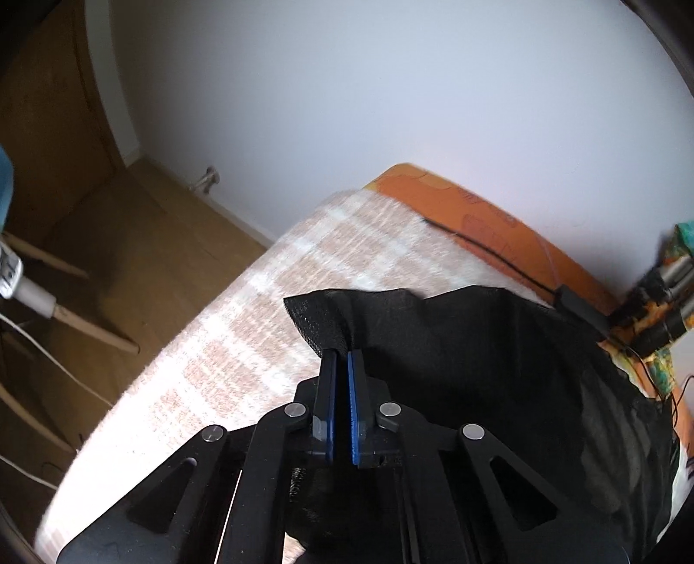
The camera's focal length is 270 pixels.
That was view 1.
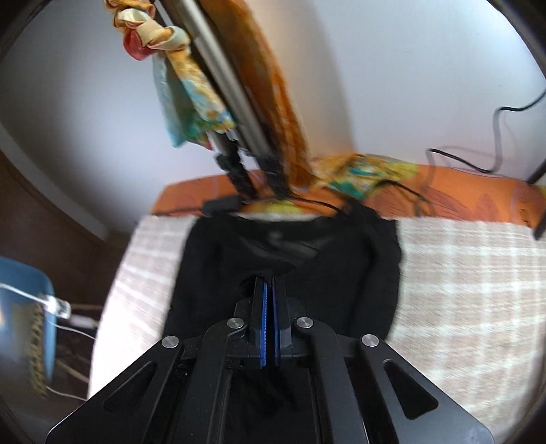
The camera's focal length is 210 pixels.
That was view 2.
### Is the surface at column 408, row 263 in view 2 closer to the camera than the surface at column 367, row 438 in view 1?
Nope

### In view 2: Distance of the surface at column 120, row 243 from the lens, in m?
1.01 m

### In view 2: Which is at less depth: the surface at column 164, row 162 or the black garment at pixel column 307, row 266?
The black garment at pixel column 307, row 266

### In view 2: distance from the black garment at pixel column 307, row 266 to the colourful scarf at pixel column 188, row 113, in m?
0.17 m

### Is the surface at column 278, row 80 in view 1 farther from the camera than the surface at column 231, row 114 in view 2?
Yep

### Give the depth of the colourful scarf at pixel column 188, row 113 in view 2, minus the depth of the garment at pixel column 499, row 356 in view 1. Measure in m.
0.04 m

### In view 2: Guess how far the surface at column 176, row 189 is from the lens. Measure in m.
0.38 m

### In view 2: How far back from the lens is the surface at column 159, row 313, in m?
0.23 m

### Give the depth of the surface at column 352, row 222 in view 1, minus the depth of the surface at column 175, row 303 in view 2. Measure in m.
-0.05 m

